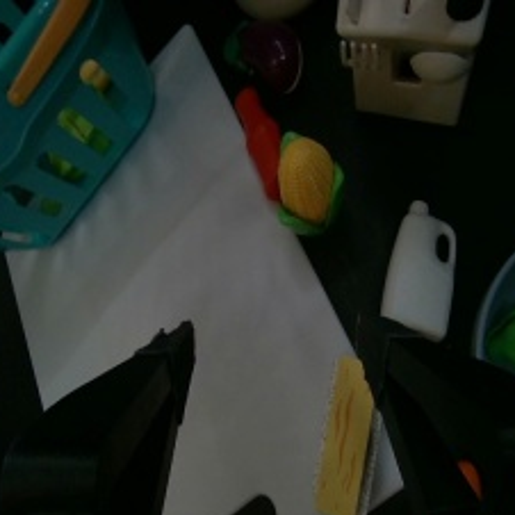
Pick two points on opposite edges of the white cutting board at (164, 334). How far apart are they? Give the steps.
Real size ≈ 28.4 cm
Endpoints: (41, 396), (308, 263)
Apparent size = √((308 − 41)² + (396 − 263)²) = 298 px
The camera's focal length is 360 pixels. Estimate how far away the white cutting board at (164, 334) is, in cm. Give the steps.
Distance = focal length × real size ÷ apparent size = 360 × 28.4 ÷ 298 = 34.3 cm
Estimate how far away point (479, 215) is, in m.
0.267
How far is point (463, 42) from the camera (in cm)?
21.5
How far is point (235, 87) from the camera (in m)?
0.342
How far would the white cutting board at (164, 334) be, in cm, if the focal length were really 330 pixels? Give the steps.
Distance = focal length × real size ÷ apparent size = 330 × 28.4 ÷ 298 = 31.4 cm
